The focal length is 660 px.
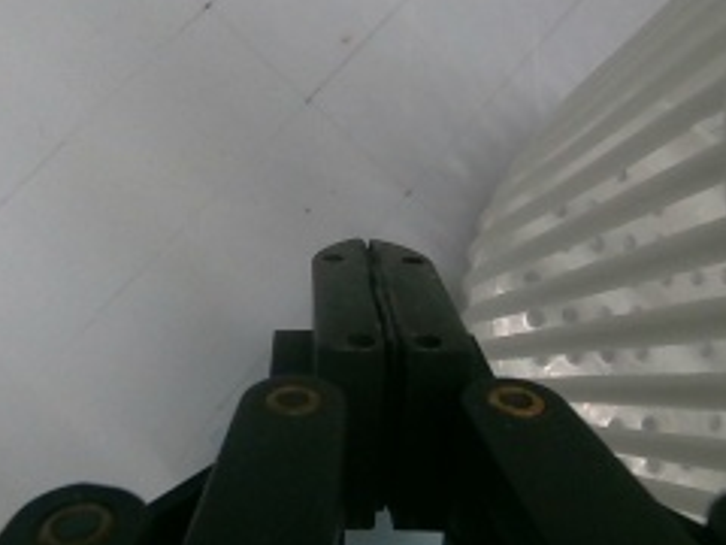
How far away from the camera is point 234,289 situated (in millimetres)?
133

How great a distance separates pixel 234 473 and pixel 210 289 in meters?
0.077

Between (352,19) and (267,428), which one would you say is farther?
(352,19)

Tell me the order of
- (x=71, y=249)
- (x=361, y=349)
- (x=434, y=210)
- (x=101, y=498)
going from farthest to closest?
(x=434, y=210) > (x=71, y=249) > (x=361, y=349) > (x=101, y=498)

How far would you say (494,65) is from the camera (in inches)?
6.19

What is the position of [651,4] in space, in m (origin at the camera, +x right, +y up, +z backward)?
(0.072, 0.067, -0.171)

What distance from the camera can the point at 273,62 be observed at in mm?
143

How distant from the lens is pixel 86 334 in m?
0.125

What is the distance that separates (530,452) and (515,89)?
11.2 centimetres

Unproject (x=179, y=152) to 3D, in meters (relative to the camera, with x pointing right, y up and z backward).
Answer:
(-0.038, 0.025, -0.135)

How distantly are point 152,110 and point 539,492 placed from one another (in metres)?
0.110

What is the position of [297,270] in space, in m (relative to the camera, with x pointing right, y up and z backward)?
(-0.014, 0.000, -0.137)

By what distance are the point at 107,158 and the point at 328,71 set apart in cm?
5.1

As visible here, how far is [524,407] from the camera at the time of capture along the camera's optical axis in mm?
74

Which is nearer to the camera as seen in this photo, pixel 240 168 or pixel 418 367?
pixel 418 367

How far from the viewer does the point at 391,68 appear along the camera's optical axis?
0.493 feet

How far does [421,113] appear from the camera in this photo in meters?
0.150

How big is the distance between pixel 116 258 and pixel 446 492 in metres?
0.082

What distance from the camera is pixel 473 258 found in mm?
145

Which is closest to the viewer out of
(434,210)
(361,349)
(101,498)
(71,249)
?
(101,498)

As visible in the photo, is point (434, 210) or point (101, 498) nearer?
point (101, 498)

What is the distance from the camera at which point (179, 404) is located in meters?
0.127

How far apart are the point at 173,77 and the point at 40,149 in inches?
1.23
